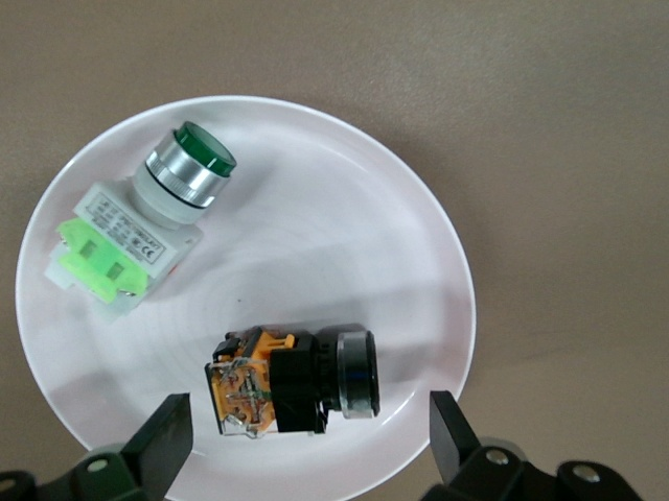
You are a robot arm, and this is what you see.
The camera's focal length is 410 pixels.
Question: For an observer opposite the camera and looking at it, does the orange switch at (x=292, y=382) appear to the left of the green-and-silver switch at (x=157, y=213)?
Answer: yes

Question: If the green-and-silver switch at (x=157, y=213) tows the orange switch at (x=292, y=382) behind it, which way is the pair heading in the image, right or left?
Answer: left

